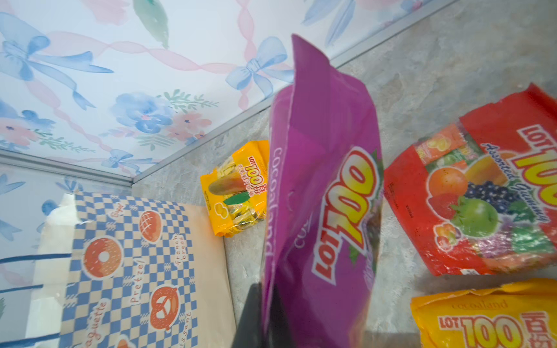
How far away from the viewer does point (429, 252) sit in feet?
0.856

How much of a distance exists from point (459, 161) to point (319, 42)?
0.309 metres

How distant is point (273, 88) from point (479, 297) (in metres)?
0.466

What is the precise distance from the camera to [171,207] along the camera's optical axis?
40.4 centimetres

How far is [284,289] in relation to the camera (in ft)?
0.271

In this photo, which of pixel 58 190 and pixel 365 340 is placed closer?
pixel 365 340

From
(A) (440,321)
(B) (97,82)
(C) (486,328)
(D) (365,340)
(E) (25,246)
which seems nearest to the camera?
(C) (486,328)

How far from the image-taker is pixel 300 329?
6.8cm

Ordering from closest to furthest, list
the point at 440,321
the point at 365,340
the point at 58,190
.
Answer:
the point at 440,321
the point at 365,340
the point at 58,190

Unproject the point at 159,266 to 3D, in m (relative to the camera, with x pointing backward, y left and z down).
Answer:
(-0.336, 0.189, 0.137)

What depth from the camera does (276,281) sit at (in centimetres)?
8.2

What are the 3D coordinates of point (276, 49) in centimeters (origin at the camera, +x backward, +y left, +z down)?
(-42.3, 0.6, -22.7)

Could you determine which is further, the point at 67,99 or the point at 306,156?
the point at 67,99

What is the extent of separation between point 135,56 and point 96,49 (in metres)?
0.061

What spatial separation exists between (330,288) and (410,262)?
0.274 m

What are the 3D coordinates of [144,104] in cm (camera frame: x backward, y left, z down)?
(-49.9, 32.0, -15.5)

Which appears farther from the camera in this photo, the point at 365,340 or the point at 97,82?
the point at 97,82

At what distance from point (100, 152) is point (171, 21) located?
0.514 metres

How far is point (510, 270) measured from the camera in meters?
0.219

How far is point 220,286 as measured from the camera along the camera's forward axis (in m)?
0.425

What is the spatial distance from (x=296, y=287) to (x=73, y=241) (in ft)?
1.051

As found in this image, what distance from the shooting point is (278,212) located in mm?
80

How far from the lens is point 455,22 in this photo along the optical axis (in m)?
0.336
